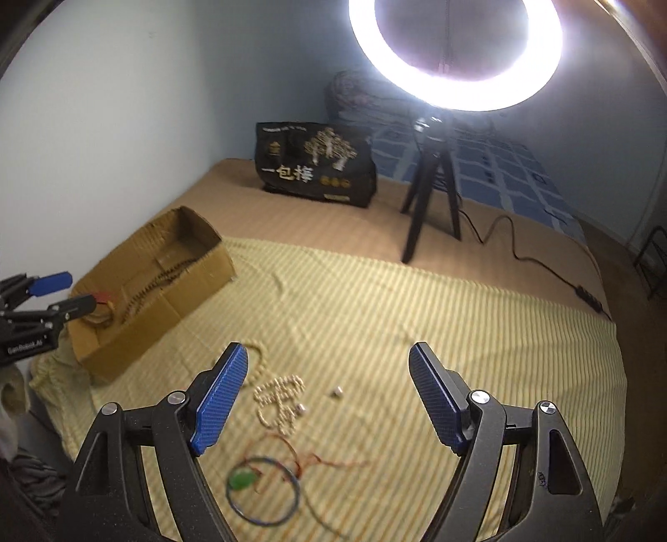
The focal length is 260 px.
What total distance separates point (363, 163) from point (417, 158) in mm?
369

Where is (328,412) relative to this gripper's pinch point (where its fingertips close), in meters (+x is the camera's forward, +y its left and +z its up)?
(0.086, 0.001, -0.089)

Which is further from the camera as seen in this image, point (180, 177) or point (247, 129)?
point (247, 129)

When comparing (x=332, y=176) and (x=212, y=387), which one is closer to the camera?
(x=212, y=387)

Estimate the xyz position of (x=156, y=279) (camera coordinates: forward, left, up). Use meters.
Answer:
(0.327, 0.260, -0.004)

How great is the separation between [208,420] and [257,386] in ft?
0.598

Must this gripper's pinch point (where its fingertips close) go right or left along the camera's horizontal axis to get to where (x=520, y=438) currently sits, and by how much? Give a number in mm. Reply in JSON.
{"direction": "right", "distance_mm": 60}

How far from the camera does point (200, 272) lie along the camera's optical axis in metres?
0.278

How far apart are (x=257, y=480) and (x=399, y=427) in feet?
0.456

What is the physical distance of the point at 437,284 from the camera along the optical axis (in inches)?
12.37

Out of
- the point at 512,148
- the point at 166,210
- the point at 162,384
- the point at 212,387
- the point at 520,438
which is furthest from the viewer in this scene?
the point at 512,148

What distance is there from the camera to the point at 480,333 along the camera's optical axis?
0.259 m

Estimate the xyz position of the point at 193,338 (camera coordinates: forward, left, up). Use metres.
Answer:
(0.274, 0.163, -0.074)

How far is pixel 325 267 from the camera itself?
0.343 meters

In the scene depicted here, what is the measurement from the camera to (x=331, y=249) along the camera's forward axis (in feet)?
1.221

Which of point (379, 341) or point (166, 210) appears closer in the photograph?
point (379, 341)

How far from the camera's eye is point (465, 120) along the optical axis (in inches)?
30.55

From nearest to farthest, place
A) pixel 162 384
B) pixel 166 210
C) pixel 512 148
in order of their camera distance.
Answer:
pixel 162 384, pixel 166 210, pixel 512 148

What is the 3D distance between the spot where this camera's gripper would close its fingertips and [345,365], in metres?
0.131

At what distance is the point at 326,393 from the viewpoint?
22.9 centimetres

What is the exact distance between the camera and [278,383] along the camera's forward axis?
0.236 m

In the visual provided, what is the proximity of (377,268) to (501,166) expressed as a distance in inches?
28.25

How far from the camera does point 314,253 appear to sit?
0.363 m

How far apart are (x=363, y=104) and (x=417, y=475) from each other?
1.165m

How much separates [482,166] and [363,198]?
0.511m

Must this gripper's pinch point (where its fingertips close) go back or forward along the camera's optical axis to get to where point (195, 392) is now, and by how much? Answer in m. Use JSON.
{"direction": "back", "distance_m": 0.056}

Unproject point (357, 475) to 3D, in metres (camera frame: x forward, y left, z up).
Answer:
(0.173, -0.025, -0.171)
